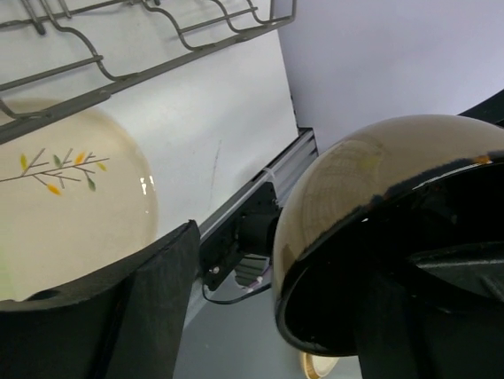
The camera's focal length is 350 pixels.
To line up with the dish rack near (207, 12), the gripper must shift left.
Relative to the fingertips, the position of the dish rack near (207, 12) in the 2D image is higher.
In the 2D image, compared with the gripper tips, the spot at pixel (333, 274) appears lower.
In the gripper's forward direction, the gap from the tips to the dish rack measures 0.370 metres.
